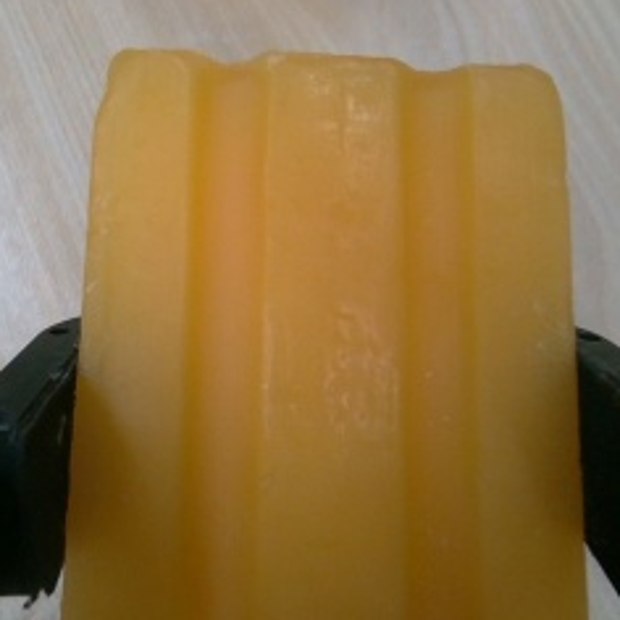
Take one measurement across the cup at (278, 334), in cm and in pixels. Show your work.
True size ≈ 6.7 cm
Edges: (82, 334), (574, 334)
Apparent size = 574 - 82 = 492 px
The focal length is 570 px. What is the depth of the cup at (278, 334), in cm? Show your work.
Distance = focal length · true size / apparent size = 570 · 6.7 / 492 = 7.8 cm
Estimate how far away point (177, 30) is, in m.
0.164
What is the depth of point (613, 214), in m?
0.157
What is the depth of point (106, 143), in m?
0.081
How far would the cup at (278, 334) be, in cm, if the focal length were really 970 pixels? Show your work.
Distance = focal length · true size / apparent size = 970 · 6.7 / 492 = 13.2 cm
